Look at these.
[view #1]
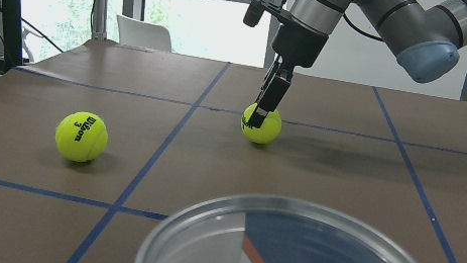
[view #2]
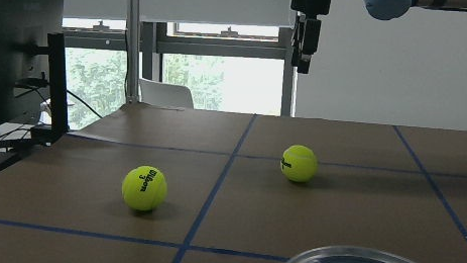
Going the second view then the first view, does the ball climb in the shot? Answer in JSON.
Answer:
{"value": "yes"}
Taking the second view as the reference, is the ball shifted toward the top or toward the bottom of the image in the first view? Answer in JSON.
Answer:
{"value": "toward the top"}
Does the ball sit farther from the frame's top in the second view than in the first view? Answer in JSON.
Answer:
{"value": "yes"}
